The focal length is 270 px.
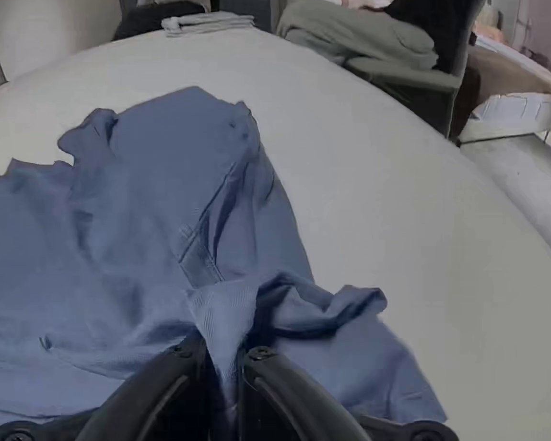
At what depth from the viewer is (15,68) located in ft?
4.872

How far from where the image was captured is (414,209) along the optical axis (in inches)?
8.58

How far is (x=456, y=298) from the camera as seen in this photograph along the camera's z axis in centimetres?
16.3

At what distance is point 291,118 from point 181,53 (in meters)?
0.429

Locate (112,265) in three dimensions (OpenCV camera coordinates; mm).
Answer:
(-103, 30, 152)

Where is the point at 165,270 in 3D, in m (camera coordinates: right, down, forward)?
(-0.066, 0.031, 0.153)

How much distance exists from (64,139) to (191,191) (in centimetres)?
22.2

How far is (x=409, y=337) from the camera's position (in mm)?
146

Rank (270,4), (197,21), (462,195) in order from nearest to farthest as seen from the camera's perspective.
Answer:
(462,195), (197,21), (270,4)

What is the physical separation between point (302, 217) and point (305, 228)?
0.011 meters

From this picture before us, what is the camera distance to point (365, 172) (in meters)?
0.247

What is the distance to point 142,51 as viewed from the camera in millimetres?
609

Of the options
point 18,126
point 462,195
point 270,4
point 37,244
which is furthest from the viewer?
point 270,4

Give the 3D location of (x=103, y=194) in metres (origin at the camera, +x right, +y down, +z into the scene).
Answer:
(-0.139, -0.021, 0.192)

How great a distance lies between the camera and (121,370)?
113mm

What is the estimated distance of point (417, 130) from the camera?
1.039ft

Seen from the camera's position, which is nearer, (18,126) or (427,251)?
(427,251)

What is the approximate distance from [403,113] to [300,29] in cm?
66.6

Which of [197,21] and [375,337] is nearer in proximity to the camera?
[375,337]

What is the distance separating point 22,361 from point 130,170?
17.6cm

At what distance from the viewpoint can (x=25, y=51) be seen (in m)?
1.448
